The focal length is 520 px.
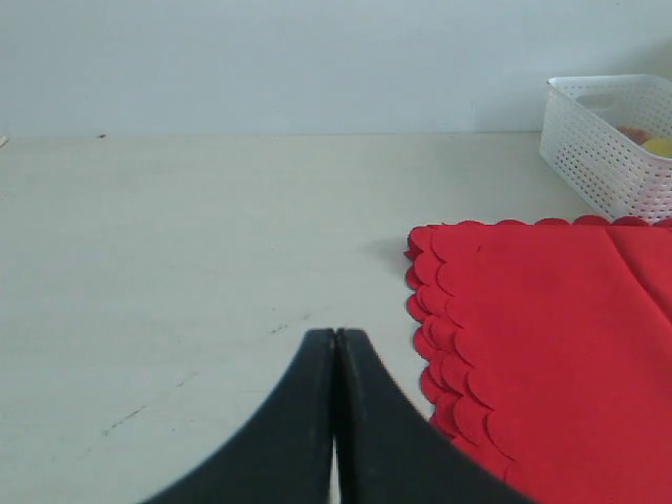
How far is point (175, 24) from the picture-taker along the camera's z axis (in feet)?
1.954

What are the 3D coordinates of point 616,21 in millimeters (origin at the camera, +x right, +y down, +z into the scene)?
(340, -249, 627)

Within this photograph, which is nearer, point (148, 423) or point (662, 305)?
point (148, 423)

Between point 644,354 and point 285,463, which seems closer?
point 285,463

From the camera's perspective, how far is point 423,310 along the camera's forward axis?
406 millimetres

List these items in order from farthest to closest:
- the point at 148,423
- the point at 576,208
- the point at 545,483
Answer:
the point at 576,208
the point at 148,423
the point at 545,483

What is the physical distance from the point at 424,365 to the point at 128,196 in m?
0.361

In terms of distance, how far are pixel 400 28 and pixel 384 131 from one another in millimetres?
132

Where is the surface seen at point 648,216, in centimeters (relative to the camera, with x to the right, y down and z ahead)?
(29.2, -1.1, 48.5)

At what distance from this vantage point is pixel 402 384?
1.152ft

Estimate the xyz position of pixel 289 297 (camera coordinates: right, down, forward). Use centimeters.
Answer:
(-3.7, 5.6, 42.3)

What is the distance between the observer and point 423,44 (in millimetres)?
628

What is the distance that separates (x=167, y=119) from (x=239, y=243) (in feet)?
0.868

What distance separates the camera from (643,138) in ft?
2.061

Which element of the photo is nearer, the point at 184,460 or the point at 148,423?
the point at 184,460

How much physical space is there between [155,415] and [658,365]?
335mm

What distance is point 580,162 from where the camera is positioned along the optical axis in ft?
1.831

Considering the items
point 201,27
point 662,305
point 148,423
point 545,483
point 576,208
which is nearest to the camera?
point 545,483

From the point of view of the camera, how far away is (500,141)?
0.676 m

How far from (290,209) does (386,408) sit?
458 millimetres

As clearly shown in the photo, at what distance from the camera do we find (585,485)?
11.18 inches

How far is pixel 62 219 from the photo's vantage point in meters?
0.512

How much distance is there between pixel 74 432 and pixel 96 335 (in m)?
0.082
